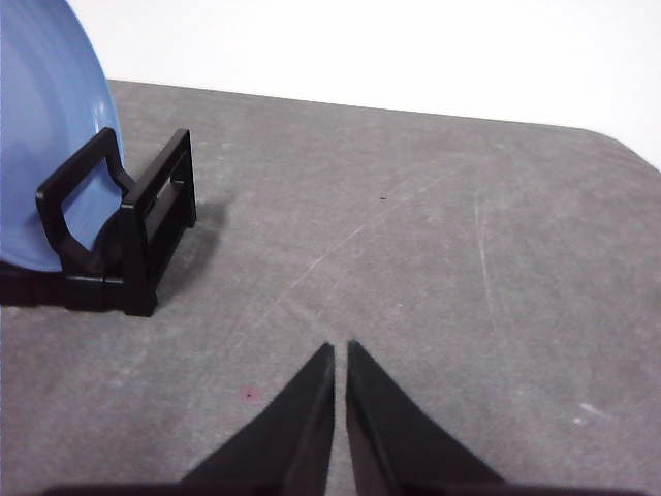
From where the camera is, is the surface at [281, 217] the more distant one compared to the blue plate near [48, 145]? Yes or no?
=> yes
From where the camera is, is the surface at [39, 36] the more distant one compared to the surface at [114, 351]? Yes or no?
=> yes
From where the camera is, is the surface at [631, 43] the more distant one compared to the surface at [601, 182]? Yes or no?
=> yes
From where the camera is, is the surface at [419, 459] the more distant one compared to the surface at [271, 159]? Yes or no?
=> no
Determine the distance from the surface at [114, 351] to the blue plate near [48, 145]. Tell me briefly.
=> Approximately 160 mm.
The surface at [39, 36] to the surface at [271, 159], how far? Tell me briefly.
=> Around 235 mm.
